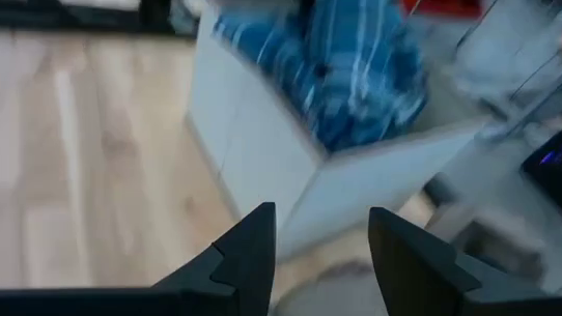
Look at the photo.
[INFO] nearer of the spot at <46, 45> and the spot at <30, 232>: the spot at <30, 232>
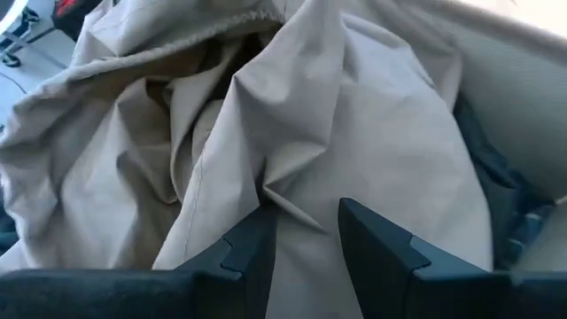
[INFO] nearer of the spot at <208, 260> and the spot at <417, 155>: the spot at <208, 260>
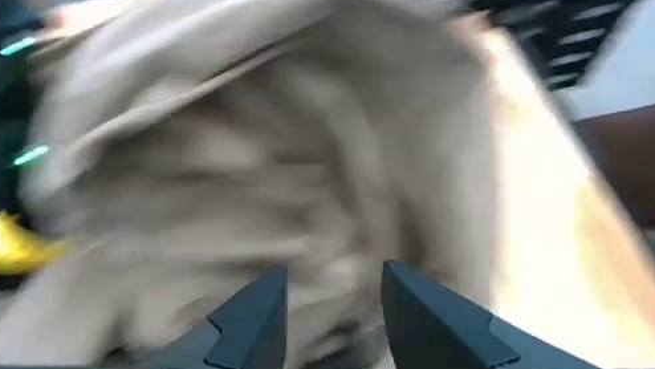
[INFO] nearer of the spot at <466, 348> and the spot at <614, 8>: the spot at <466, 348>
